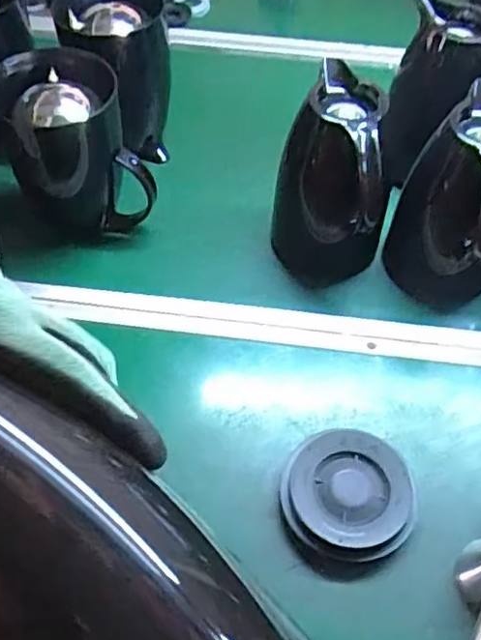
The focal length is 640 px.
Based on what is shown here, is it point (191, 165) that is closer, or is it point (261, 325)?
point (261, 325)

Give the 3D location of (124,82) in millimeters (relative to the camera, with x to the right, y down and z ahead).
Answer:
(-136, -278, 761)

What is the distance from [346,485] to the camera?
57.1cm

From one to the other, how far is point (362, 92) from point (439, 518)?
1.386ft

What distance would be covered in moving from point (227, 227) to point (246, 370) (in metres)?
0.198

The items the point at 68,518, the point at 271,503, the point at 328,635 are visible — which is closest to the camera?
the point at 68,518

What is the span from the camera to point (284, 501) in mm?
568

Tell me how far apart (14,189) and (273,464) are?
511 millimetres

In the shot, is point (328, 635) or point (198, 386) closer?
point (328, 635)

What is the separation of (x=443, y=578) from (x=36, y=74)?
64.1 cm

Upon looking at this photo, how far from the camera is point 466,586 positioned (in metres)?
0.537

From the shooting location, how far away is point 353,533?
1.787 feet

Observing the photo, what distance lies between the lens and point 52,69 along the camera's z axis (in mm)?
684

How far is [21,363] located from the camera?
0.242m

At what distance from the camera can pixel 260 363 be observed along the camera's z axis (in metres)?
0.683

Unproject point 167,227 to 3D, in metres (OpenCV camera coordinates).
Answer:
(-0.089, -0.113, 0.793)

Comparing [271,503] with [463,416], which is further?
[463,416]

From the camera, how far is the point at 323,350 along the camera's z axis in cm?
68.9

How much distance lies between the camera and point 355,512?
1.827 feet

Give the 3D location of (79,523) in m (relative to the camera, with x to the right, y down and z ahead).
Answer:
(-0.061, 0.077, 0.239)

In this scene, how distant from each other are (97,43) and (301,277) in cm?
33.9

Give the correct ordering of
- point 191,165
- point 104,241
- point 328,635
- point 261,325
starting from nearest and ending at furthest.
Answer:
point 328,635 < point 261,325 < point 104,241 < point 191,165

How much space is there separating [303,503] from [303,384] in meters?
0.142
